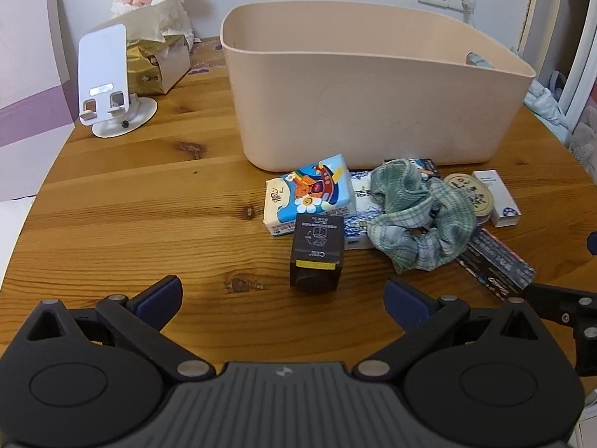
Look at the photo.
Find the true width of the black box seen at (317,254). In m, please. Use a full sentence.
Measured across, the black box seen at (317,254) comes to 0.032 m.
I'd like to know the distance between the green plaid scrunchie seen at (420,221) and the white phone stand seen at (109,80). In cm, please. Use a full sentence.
Taking depth into account, the green plaid scrunchie seen at (420,221) and the white phone stand seen at (109,80) are 34.4 cm apart.
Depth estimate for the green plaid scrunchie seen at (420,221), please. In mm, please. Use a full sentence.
From the viewpoint of this photo, the green plaid scrunchie seen at (420,221) is 179 mm away.
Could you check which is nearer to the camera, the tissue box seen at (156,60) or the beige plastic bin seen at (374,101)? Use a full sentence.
Of the tissue box seen at (156,60) and the beige plastic bin seen at (374,101), nearest the camera position is the beige plastic bin.
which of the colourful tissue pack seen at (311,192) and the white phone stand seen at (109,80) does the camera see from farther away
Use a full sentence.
Given the colourful tissue pack seen at (311,192) and the white phone stand seen at (109,80), the farther one from the lens is the white phone stand.
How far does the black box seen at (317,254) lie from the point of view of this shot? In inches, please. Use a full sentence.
Measured from the camera, the black box seen at (317,254) is 7.3 in away.
